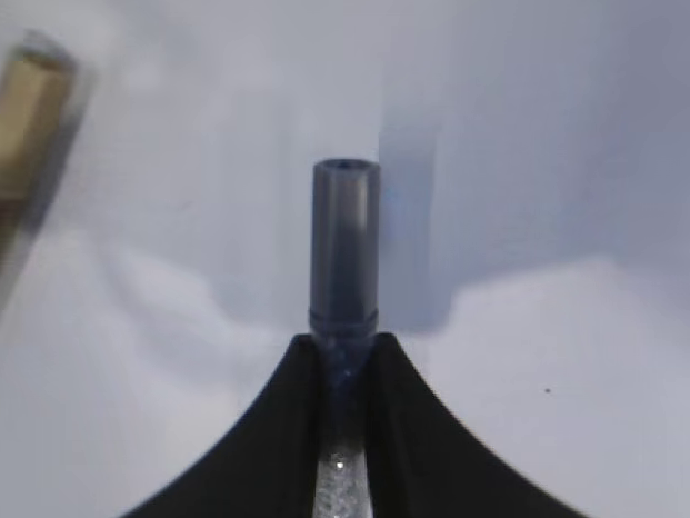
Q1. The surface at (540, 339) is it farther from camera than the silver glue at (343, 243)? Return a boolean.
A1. True

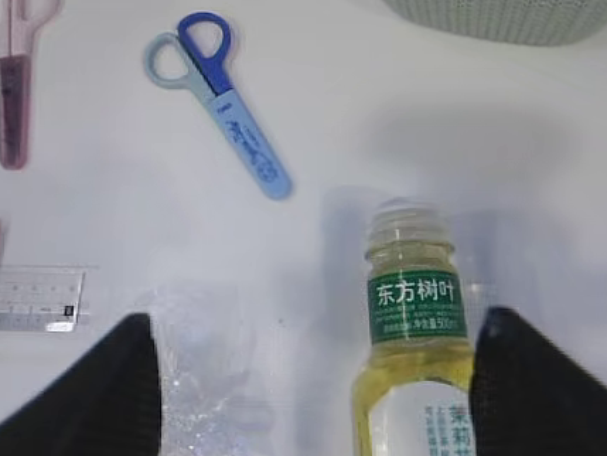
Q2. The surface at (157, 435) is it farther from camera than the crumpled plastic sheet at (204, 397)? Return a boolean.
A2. False

